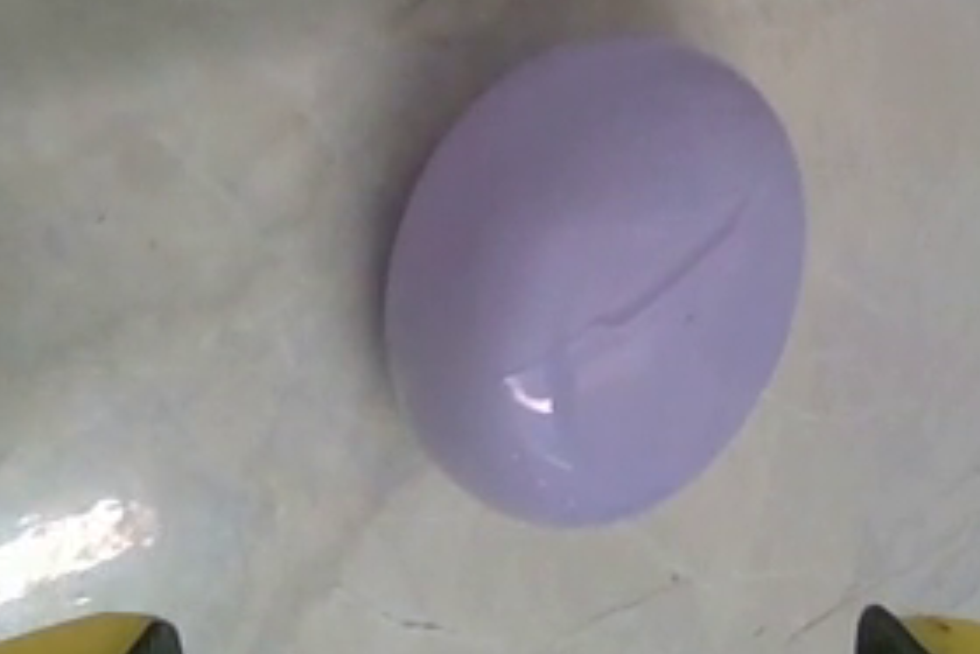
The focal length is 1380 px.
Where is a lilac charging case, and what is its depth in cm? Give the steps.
Location: (596, 253)
Edge pixels: (486, 496), (705, 59)
Size in pixels = √((705 - 486)² + (496 - 59)²) = 489 px
Actual size ≈ 4.7 cm
Depth = focal length × actual size / size in pixels = 1380 × 4.7 / 489 = 13.3 cm
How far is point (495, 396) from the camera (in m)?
0.123
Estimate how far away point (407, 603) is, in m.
0.145
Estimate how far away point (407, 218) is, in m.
0.128
